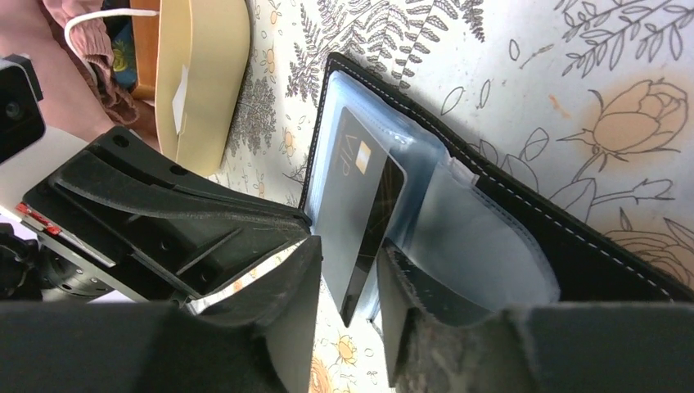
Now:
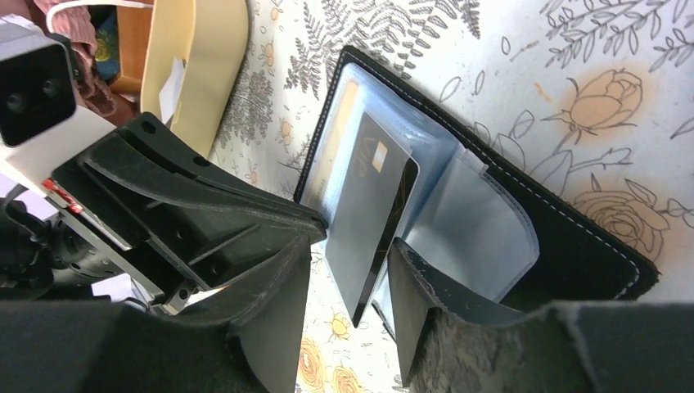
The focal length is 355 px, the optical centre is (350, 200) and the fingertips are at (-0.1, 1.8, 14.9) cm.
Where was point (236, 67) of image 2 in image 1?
[239, 74]
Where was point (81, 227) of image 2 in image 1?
[62, 247]
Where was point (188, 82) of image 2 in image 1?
[192, 90]
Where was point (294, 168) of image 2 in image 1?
[297, 180]
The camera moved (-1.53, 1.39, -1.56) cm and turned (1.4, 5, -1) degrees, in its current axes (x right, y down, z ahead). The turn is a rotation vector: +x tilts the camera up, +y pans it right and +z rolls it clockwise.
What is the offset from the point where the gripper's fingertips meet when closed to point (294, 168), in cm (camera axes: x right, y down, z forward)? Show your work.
In image 1: (297, 180)
Lens distortion: small
With the camera's turn undone = (297, 180) rotated by (-1.4, -5, 1) degrees = (265, 187)
Shift in x = 265 - 294 = -29 px
Pixels from centre = 265 - 350 = -85 px
Depth = (focal length × move right - pixels from centre × move ahead) / shift = (355 × (-1.53) - (-85) × (-1.56)) / (-29) = (-543.15 - 132.6) / (-29) = -675.75 / (-29) = 23.3 cm
Right of the camera = (x - centre x) × depth / focal length = (294 - 350) × 23.3 / 355 = -3.7 cm
Down from the camera = (y - centre y) × depth / focal length = (168 - 200) × 23.3 / 355 = -2.1 cm
From the fingertips = (right, down, depth) - fingertips = (-3.7, -2.1, 23.3) - (-0.1, 1.8, 14.9) = (-3.6, -3.9, 8.4) cm
Between the fingers? no
